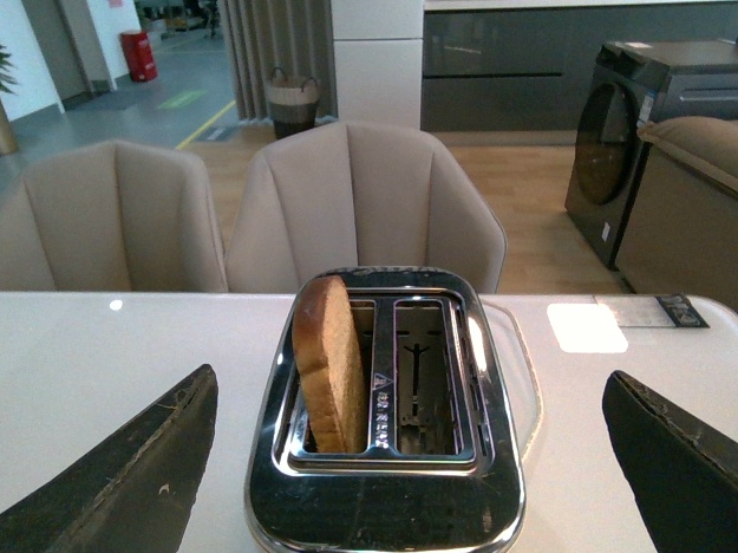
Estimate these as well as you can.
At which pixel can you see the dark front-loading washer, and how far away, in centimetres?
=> (637, 121), 182.2 centimeters
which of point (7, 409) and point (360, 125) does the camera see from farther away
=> point (360, 125)
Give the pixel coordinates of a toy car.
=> This image doesn't seem to have a toy car in it.
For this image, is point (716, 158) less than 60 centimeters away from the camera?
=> nope
